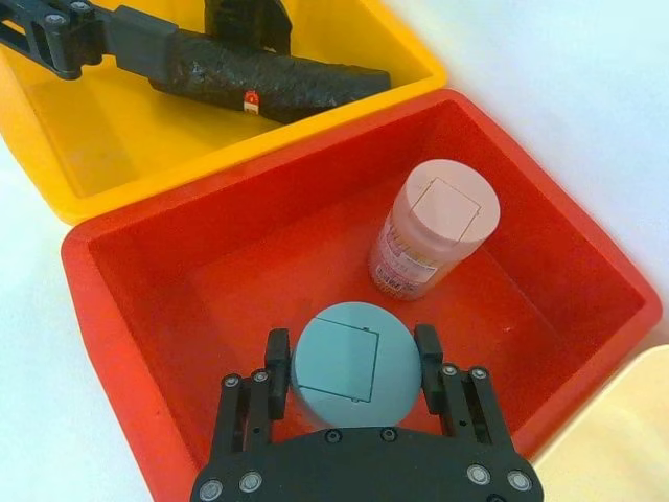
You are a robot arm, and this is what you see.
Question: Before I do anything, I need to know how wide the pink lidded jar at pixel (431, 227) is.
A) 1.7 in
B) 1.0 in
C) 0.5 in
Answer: A

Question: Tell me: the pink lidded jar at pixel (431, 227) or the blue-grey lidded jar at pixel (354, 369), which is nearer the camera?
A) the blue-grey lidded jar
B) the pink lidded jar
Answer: A

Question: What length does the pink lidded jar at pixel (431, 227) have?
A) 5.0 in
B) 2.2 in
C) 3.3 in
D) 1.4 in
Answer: C

